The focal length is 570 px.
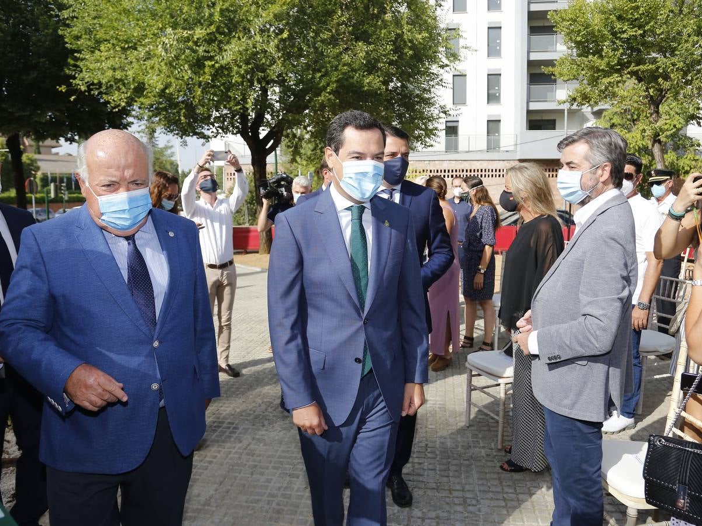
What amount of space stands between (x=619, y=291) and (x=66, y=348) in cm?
221

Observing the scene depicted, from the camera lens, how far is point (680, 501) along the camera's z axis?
2.03 m

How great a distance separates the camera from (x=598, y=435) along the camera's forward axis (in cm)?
256

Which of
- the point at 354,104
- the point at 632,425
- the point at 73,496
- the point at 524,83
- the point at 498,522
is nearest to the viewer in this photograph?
the point at 73,496

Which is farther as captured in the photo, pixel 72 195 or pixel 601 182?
pixel 72 195

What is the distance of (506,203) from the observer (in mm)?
4582

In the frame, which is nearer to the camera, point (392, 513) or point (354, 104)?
point (392, 513)

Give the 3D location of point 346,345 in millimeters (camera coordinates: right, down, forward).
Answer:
(-21, 352, 2420)

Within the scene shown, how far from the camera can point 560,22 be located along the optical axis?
24384 millimetres

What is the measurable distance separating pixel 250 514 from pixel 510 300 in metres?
2.17

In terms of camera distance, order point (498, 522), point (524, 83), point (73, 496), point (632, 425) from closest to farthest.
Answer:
point (73, 496) < point (498, 522) < point (632, 425) < point (524, 83)

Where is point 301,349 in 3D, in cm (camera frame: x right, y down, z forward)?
(-21, 37, 240)

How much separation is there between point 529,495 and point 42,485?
2.91 m

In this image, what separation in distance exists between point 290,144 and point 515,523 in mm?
20119

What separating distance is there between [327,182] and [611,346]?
6.80 feet

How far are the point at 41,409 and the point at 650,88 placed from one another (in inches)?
978

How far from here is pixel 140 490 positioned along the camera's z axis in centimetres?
216

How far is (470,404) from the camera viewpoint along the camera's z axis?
4.80 metres

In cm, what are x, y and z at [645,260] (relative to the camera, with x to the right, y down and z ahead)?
(257, -2, 495)

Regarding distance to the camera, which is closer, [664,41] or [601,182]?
[601,182]

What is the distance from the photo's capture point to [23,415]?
3005 mm

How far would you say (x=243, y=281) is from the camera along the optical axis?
44.4 ft

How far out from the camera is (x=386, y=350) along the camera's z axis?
2505mm
